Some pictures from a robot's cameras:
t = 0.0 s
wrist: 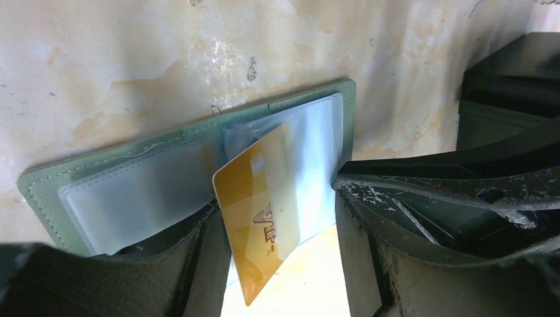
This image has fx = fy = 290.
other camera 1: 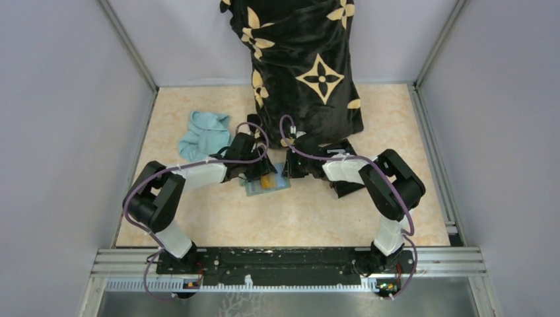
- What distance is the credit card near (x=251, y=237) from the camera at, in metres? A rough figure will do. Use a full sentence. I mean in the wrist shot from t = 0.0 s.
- The range from the camera to the credit card near (x=251, y=237) is 0.15 m.
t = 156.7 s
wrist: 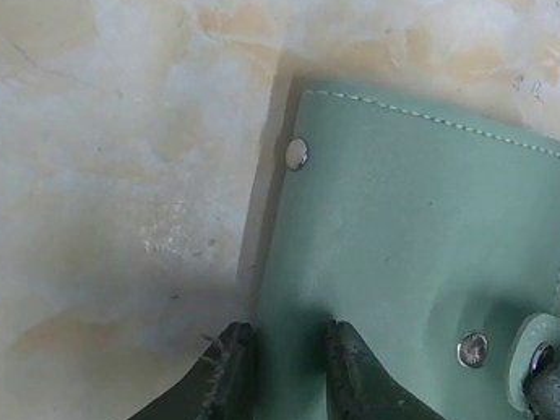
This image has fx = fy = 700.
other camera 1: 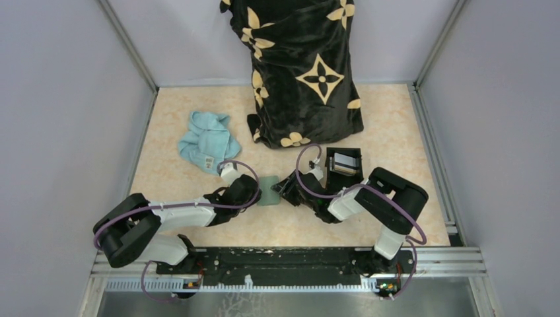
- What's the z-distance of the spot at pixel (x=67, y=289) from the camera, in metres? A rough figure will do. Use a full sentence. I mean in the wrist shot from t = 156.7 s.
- Seen from the camera, the spot at pixel (x=67, y=289) lies at a depth of 0.13 m.
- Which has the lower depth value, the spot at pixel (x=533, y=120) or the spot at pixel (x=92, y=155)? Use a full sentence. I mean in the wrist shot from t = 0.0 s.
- For the spot at pixel (x=533, y=120) versus the spot at pixel (x=92, y=155), closer to the camera is the spot at pixel (x=92, y=155).
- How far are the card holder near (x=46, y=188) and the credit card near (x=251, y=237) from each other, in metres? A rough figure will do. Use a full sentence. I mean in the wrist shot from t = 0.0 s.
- Measured in 3D, the distance from the card holder near (x=46, y=188) to the credit card near (x=251, y=237) is 0.09 m.
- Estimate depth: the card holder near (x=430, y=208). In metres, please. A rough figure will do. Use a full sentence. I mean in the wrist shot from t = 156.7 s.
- The range from the camera to the card holder near (x=430, y=208) is 0.15 m.
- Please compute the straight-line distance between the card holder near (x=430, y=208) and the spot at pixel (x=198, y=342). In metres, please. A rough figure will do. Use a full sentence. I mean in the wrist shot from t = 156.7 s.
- Taking depth into account, the card holder near (x=430, y=208) and the spot at pixel (x=198, y=342) are 0.06 m apart.
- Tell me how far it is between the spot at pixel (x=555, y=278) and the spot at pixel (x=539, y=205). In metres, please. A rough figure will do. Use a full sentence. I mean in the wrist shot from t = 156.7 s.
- The distance separating the spot at pixel (x=555, y=278) and the spot at pixel (x=539, y=205) is roughly 0.02 m.
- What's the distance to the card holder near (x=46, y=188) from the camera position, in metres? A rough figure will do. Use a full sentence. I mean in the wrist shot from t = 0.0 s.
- The picture puts the card holder near (x=46, y=188) at a depth of 0.11 m.
